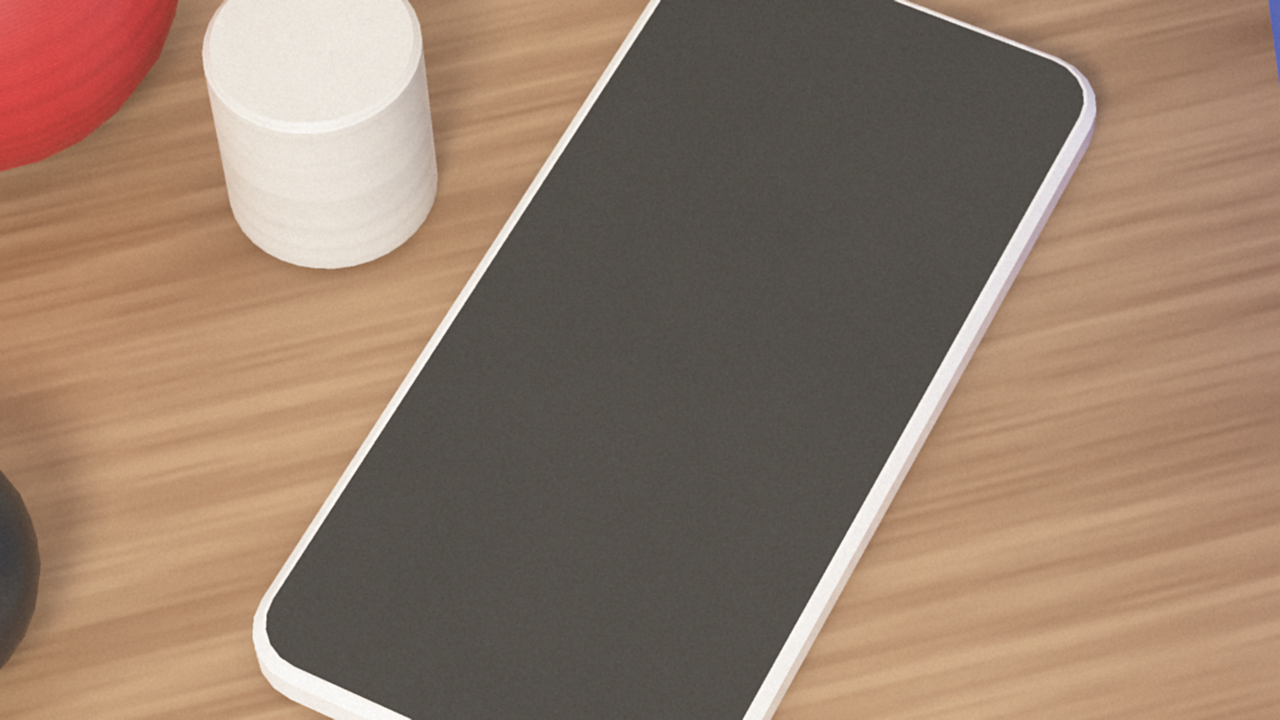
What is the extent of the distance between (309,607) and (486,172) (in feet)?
0.291

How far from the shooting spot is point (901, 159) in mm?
597

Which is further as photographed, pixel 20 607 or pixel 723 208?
pixel 723 208

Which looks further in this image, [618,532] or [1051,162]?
[1051,162]

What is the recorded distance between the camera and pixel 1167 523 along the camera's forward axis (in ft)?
1.864

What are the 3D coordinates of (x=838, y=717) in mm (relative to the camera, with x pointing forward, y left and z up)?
(551, -29, -52)

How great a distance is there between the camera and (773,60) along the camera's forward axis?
1.996ft

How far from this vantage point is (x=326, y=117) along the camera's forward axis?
1.861 ft

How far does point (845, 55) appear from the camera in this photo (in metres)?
0.609

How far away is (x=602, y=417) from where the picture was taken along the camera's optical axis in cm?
57.1

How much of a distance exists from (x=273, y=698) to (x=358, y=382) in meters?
0.056

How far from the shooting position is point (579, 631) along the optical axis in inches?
21.68

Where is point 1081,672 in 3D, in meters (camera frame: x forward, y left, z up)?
(0.554, -0.065, -0.046)

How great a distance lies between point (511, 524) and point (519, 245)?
5.1 centimetres

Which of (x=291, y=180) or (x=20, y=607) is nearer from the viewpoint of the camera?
(x=20, y=607)

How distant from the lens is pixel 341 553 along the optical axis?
1.834 ft

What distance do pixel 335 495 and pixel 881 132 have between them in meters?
0.107
